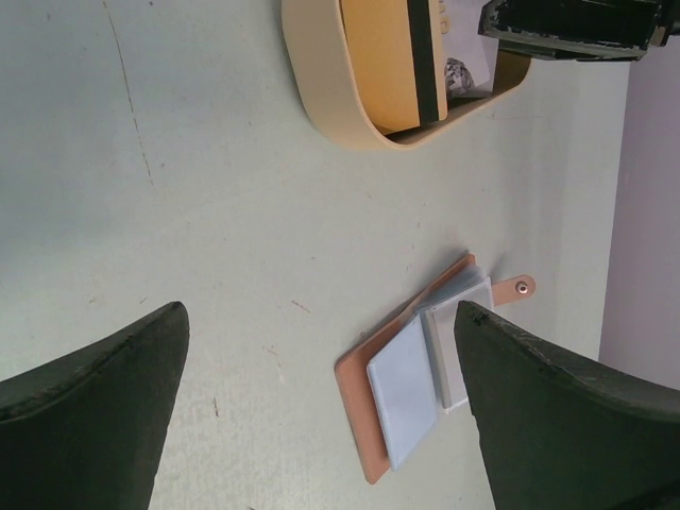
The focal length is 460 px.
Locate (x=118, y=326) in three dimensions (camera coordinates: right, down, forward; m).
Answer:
(-0.090, 0.029, 0.181)

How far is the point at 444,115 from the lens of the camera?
245mm

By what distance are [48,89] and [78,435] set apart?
12.7 cm

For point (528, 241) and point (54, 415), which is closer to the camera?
point (54, 415)

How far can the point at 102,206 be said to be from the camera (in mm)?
171

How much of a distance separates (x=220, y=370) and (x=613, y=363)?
2.376 feet

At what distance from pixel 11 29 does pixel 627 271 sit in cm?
78.2

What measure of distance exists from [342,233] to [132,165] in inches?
4.86

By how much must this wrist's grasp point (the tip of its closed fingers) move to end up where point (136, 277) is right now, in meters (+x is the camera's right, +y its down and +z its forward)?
(-0.077, -0.009, 0.034)

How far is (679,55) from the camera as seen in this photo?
0.62m

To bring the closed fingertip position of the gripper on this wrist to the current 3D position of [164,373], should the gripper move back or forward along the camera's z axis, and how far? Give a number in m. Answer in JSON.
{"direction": "back", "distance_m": 0.024}

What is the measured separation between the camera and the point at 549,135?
45.4 centimetres

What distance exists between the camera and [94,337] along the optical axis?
17.5cm

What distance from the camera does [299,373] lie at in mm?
254

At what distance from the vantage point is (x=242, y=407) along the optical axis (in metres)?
0.23

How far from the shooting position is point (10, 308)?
0.15 m

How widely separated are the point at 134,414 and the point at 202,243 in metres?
0.11

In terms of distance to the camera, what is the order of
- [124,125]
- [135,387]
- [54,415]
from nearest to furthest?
[54,415] < [135,387] < [124,125]

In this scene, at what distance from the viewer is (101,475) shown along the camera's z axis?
90 mm

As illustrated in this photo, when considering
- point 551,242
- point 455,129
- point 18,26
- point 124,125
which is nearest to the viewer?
point 18,26

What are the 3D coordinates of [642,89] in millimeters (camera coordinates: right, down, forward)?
(425, -233, 652)

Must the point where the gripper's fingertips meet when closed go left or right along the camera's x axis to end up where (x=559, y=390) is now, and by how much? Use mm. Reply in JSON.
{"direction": "right", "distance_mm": 47}

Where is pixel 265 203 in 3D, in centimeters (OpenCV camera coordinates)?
(-3.7, -2.5, 22.4)

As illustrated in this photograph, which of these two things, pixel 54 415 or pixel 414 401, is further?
pixel 414 401

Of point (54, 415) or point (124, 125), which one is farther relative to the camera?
point (124, 125)

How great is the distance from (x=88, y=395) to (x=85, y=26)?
0.455 feet

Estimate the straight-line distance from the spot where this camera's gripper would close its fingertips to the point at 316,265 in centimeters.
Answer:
10.5
